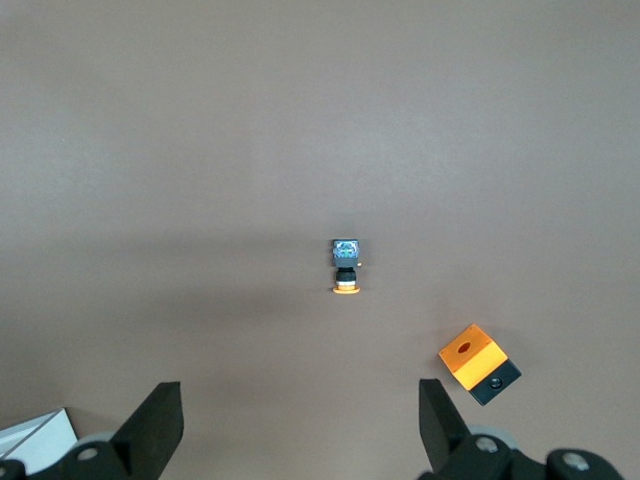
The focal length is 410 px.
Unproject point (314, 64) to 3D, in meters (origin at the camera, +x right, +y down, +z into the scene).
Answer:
(-0.007, -0.245, 0.560)

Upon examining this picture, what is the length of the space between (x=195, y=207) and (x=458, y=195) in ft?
1.253

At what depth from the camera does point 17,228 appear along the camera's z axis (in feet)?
1.971

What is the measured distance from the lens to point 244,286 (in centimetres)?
60.4

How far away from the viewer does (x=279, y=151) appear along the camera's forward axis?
578 mm

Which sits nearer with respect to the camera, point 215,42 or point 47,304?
point 215,42

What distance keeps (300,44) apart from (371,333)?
42.8 centimetres

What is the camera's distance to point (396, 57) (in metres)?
0.557

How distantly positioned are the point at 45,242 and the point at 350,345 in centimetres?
48.0

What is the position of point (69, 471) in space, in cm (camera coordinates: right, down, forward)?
(-6.1, 5.7, 9.9)

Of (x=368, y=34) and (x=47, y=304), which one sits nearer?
(x=368, y=34)

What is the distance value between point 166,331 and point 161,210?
0.602 feet

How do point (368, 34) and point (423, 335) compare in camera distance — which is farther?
point (423, 335)

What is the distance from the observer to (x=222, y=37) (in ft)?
1.833

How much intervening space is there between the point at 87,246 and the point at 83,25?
311mm

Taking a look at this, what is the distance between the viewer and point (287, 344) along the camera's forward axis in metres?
0.614

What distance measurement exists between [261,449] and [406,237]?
0.404 m

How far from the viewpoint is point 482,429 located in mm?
621

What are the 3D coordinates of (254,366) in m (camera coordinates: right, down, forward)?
(-0.100, 0.194, 0.619)

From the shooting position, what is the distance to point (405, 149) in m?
0.573

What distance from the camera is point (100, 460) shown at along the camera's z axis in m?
0.102
